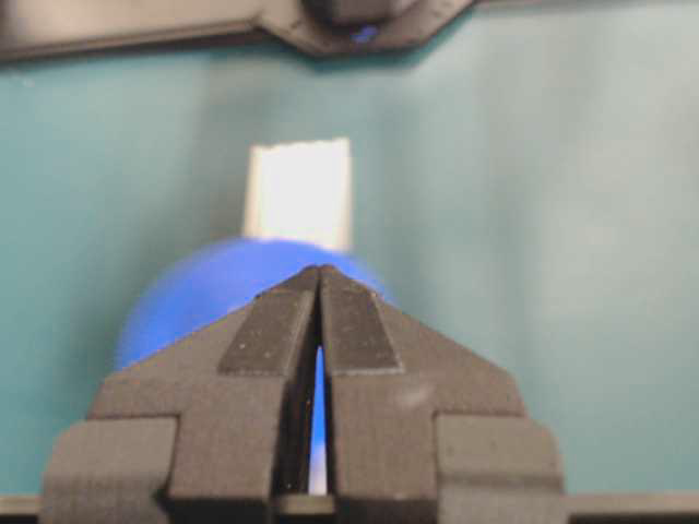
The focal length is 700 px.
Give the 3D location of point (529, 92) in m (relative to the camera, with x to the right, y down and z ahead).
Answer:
(0.154, -0.133, 0.558)

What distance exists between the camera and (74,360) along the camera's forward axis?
0.432 m

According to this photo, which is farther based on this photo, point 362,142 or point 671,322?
point 362,142

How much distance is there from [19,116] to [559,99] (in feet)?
1.482

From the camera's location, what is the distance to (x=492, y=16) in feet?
2.049

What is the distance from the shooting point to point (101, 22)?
635mm

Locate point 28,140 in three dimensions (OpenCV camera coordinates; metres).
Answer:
(-0.255, -0.097, 0.573)

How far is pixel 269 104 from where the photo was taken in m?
0.575

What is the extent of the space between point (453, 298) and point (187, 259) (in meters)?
0.182

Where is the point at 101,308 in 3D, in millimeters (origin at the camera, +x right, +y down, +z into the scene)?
(-155, 33, 456)

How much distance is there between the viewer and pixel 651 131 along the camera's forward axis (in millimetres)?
519

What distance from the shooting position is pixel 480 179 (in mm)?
503

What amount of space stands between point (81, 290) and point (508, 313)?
0.921ft

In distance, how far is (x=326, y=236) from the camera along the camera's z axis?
0.478 m

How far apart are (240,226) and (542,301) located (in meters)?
0.211

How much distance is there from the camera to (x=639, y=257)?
0.448 metres

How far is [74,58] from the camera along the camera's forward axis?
2.078 ft

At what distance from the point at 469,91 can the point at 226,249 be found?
26.1 centimetres

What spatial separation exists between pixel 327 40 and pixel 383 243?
0.205 m

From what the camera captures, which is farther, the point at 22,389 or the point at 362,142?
the point at 362,142
